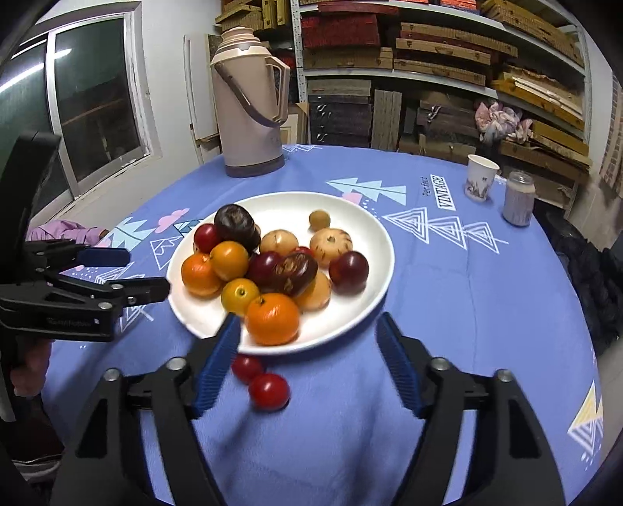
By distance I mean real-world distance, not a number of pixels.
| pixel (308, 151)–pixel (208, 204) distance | 0.334 meters |
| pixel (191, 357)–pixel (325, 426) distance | 0.128 meters |
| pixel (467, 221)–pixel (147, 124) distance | 1.635 meters |
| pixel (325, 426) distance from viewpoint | 0.146 meters |
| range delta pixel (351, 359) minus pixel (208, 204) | -0.246 meters |
